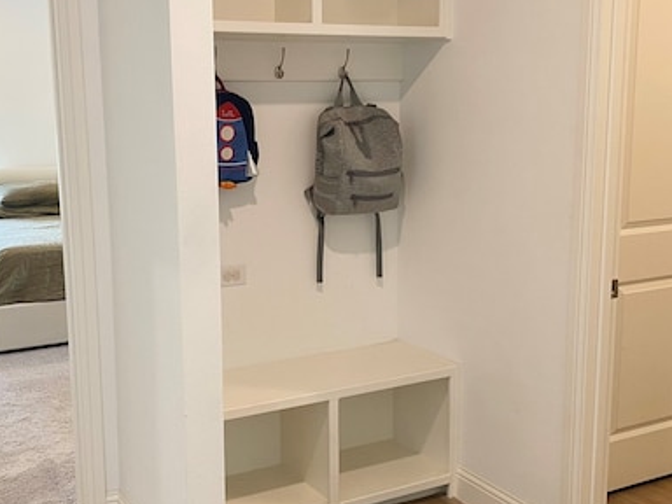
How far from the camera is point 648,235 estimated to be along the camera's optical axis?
305cm

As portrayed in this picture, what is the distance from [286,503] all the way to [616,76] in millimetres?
1691

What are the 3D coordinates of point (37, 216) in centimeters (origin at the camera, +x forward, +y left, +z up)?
(618, 225, 27)

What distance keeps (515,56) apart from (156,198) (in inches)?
47.6

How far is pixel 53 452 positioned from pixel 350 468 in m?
1.32

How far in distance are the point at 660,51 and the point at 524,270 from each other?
0.94 m

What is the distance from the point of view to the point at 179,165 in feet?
6.86

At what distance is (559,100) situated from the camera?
2.52m

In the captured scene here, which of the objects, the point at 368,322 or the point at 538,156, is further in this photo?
the point at 368,322

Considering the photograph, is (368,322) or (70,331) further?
(368,322)

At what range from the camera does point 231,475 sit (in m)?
3.02

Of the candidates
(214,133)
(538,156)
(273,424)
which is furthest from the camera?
(273,424)

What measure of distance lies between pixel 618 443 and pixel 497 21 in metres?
1.58

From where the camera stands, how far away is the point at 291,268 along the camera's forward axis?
304 centimetres

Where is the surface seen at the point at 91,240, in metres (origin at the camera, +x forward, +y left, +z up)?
(2.67, 0.79, 0.04)

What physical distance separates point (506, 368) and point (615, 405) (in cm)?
55

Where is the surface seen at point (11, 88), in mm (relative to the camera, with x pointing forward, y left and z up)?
(6803, 2696, 1361)

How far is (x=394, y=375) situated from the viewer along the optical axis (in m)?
2.92

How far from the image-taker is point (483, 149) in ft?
9.27

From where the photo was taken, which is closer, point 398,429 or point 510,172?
point 510,172

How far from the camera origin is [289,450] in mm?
3067

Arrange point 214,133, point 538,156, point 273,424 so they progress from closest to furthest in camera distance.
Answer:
point 214,133 → point 538,156 → point 273,424

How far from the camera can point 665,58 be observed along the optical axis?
9.80ft
